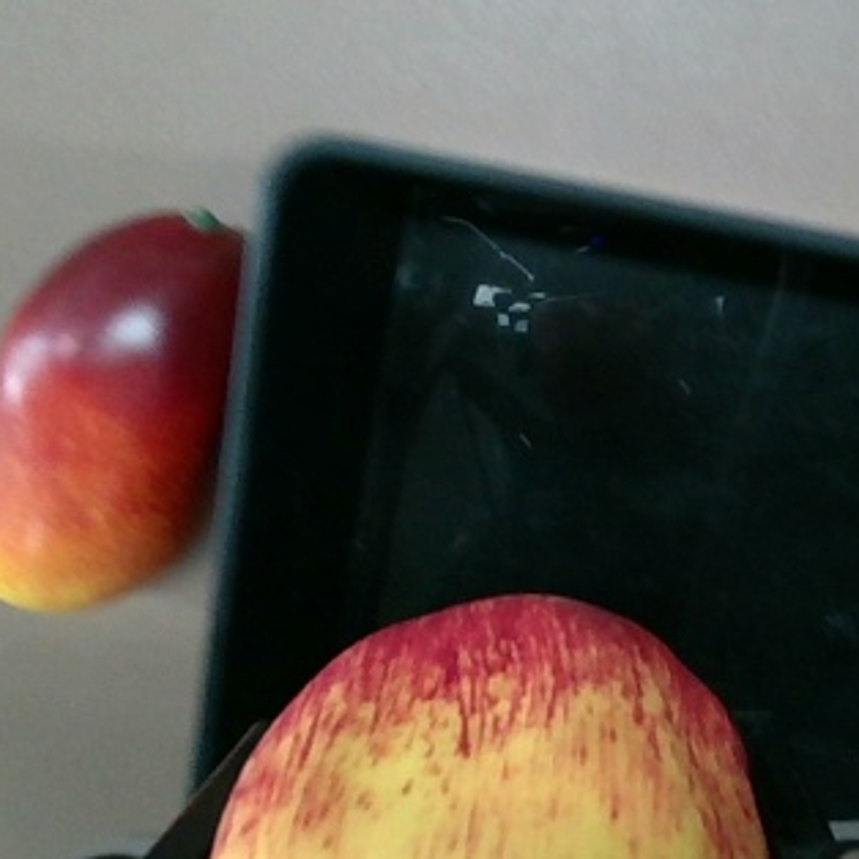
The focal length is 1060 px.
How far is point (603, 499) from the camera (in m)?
0.319
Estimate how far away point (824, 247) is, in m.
0.206
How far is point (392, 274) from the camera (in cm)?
30.5
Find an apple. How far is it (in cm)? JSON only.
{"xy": [480, 802], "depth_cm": 10.2}
